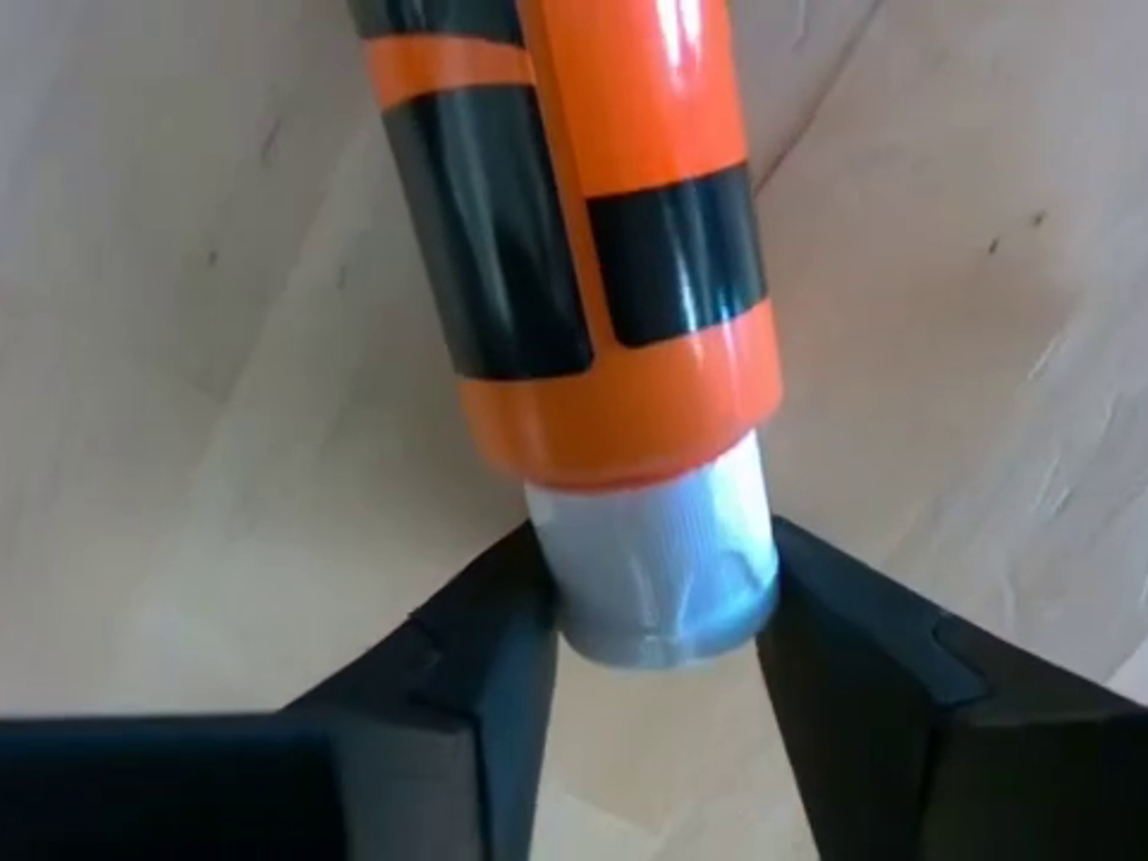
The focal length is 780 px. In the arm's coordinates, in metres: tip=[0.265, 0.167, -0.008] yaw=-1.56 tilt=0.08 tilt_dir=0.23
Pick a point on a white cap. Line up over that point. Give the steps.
White cap: at (661, 548)
Where the gripper would land: (671, 554)
Gap right in the picture ≈ -0.004 m
Gap up in the picture ≈ 0.014 m
Picture right, in the arm's axes = (cos(yaw), sin(yaw)) = (cos(-1.56), sin(-1.56)) = (0.011, -1.000)
Picture up, in the arm's axes = (-sin(yaw), cos(yaw)) = (1.000, 0.011)
Move = gap right × picture right + gap up × picture up = -0.004 × (0.011, -1.000) + 0.014 × (1.000, 0.011) = (0.014, 0.004) m
New position = tip + move = (0.265, 0.167) + (0.014, 0.004) = (0.279, 0.171) m
Length of the move = √(0.014² + 0.004²) = 0.015 m
Already lined up (within 0.02 m)? 0.015 < 0.02, so yes
